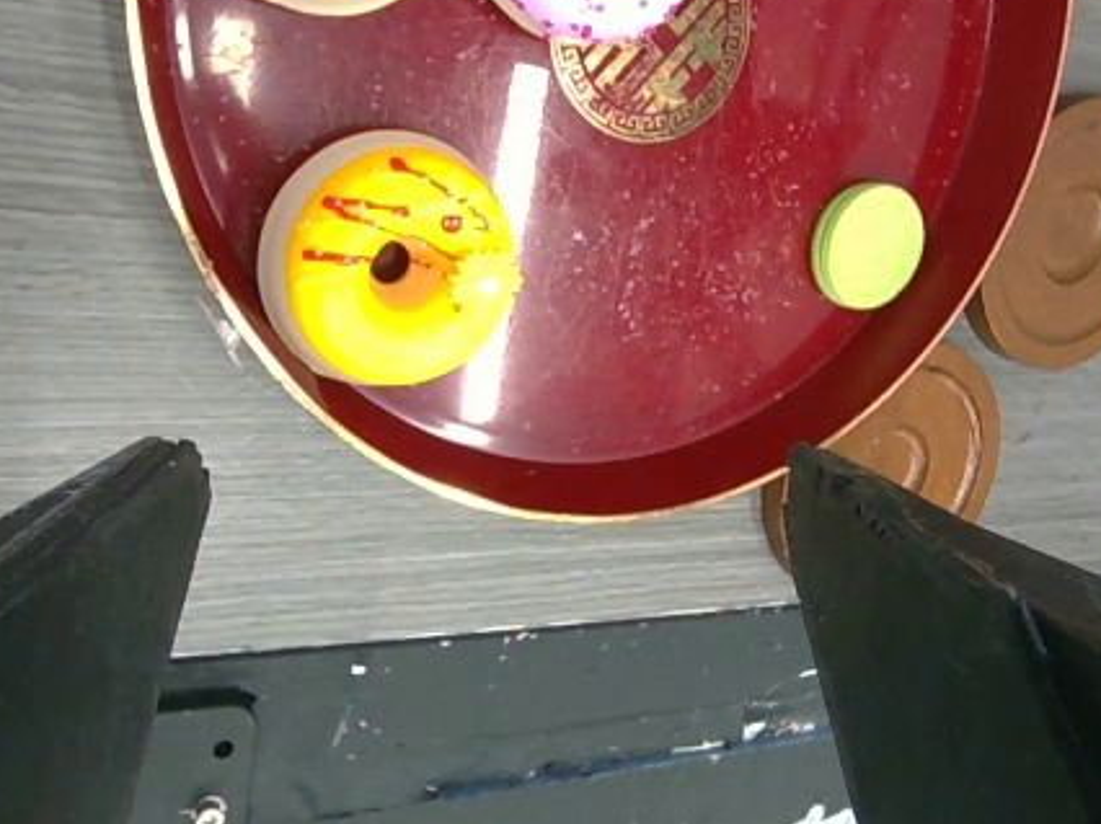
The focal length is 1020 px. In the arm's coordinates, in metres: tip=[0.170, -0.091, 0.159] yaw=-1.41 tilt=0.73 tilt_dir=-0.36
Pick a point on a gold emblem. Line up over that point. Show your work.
Gold emblem: at (650, 89)
Spot straight below the gripper: (302, 299)
Error right in the picture: about 0.115 m
Error up in the picture: about 0.049 m
Picture right, in the arm's axes = (cos(yaw), sin(yaw)) = (cos(-1.41), sin(-1.41)) = (0.160, -0.987)
Picture up, in the arm's axes = (-sin(yaw), cos(yaw)) = (0.987, 0.160)
Move = error right * picture right + error up * picture up = 0.115 * (0.160, -0.987) + 0.049 * (0.987, 0.160) = (0.067, -0.106) m
New position = tip + move = (0.170, -0.091) + (0.067, -0.106) = (0.237, -0.197) m
Distance to move = sqrt(0.067^2 + (-0.106)^2) = 0.125 m
Lined up before moving (within 0.02 m)? 0.125 >= 0.02, so no
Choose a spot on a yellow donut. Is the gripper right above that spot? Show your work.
Yellow donut: at (381, 321)
Spot straight below the gripper: (302, 299)
Error right in the picture: about 0.021 m
Error up in the picture: about -0.008 m
Picture right, in the arm's axes = (cos(yaw), sin(yaw)) = (cos(-1.41), sin(-1.41)) = (0.160, -0.987)
Picture up, in the arm's axes = (-sin(yaw), cos(yaw)) = (0.987, 0.160)
Move = error right * picture right + error up * picture up = 0.021 * (0.160, -0.987) + (-0.008) * (0.987, 0.160) = (-0.005, -0.022) m
New position = tip + move = (0.170, -0.091) + (-0.005, -0.022) = (0.165, -0.113) m
Distance to move = sqrt((-0.005)^2 + (-0.022)^2) = 0.023 m
Lined up (within 0.02 m)? 0.023 >= 0.02, so no
